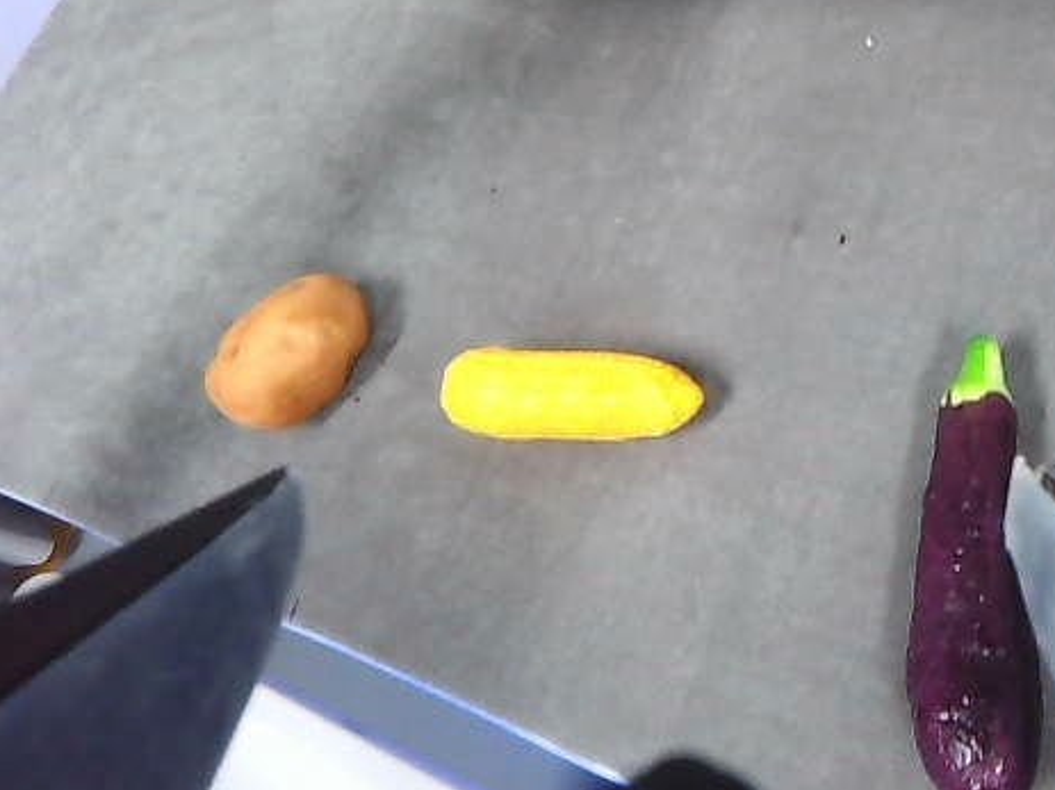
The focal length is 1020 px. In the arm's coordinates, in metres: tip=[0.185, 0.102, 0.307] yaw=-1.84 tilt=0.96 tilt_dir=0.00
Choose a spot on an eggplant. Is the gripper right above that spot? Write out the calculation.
Eggplant: pixel (974, 679)
Going straight down, the gripper lands at: (945, 752)
Error right in the picture: about 0.013 m
Error up in the picture: about 0.022 m
Picture right, in the arm's axes = (cos(yaw), sin(yaw)) = (cos(-1.84), sin(-1.84)) = (-0.266, -0.964)
Picture up, in the arm's axes = (-sin(yaw), cos(yaw)) = (0.964, -0.266)
Move = error right * picture right + error up * picture up = 0.013 * (-0.266, -0.964) + 0.022 * (0.964, -0.266) = (0.018, -0.018) m
Target = tip + move = (0.185, 0.102) + (0.018, -0.018) = (0.203, 0.084) m
Length of the move = sqrt(0.018^2 + (-0.018)^2) = 0.025 m
Lined up (within 0.02 m)? 0.025 >= 0.02, so no
